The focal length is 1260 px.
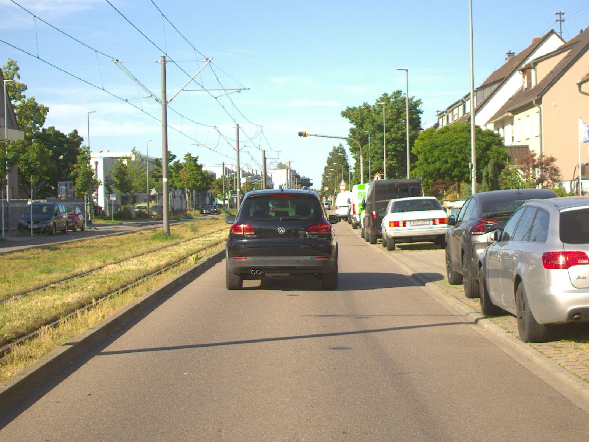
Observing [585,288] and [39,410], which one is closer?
[39,410]

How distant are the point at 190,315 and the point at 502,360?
215 inches

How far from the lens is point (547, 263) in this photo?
12.3 m

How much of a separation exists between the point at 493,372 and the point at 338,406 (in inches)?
87.9

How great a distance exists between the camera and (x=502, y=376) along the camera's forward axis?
1080 cm

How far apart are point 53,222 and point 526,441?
58.1 meters

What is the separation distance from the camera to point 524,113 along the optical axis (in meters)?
72.7

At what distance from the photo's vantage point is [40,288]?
21891 millimetres

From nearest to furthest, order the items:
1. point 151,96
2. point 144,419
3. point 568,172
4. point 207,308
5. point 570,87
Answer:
point 144,419 < point 207,308 < point 151,96 < point 568,172 < point 570,87

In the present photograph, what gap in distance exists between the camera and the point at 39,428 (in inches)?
328

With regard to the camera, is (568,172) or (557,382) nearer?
(557,382)

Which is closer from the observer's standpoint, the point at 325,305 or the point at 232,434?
the point at 232,434

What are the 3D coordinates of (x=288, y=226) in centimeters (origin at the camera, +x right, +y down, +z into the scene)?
(-10, 8, 1972)

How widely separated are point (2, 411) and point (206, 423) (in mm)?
1395

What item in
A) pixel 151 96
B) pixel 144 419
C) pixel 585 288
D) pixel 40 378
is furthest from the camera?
pixel 151 96

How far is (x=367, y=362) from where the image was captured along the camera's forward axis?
11709 mm

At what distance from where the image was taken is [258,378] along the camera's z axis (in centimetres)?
1065

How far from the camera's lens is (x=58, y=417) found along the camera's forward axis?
8.80m

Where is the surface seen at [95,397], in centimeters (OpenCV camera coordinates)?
(-153, 135, 969)

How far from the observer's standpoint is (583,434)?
8293 millimetres

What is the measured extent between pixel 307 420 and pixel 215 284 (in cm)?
1320

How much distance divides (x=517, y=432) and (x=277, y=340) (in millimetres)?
5402

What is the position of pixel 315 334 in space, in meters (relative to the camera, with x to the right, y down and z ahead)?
(0.24, 1.26, 14.06)
